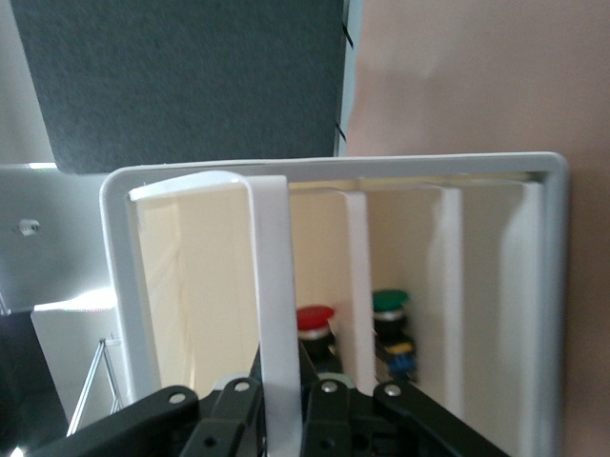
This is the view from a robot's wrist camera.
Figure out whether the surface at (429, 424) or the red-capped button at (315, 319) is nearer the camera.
The surface at (429, 424)
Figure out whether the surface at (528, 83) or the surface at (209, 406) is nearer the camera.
The surface at (209, 406)
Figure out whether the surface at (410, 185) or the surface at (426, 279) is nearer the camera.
The surface at (410, 185)
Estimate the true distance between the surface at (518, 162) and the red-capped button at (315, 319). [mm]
184 mm
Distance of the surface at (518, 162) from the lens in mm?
246 mm
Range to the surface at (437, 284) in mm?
262 mm
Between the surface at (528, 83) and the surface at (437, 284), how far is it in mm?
169 mm
